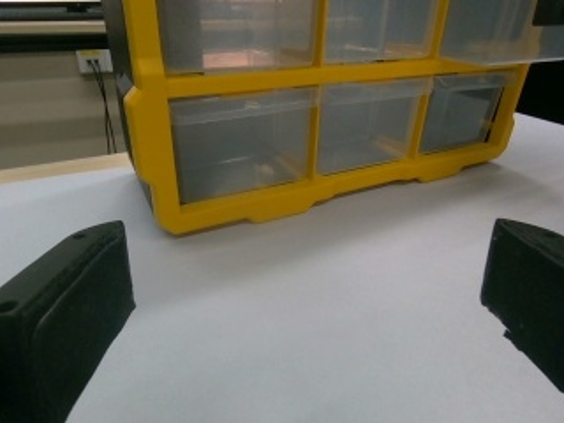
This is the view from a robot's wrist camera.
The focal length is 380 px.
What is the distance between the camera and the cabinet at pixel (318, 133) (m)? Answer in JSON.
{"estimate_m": 0.326}
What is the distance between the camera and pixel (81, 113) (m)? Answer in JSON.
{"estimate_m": 1.554}
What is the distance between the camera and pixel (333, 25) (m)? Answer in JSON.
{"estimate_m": 0.290}
